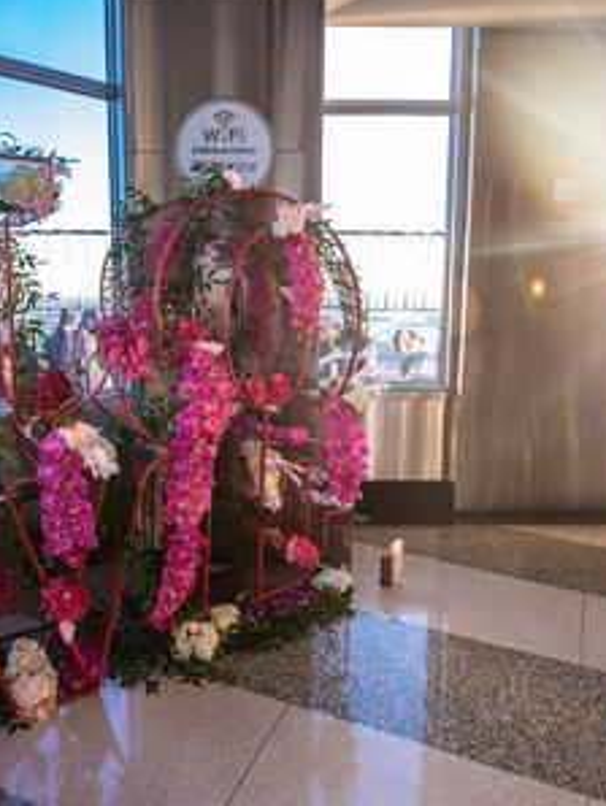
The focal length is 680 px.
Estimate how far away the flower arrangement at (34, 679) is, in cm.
223.4
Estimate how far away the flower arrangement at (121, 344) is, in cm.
220.9
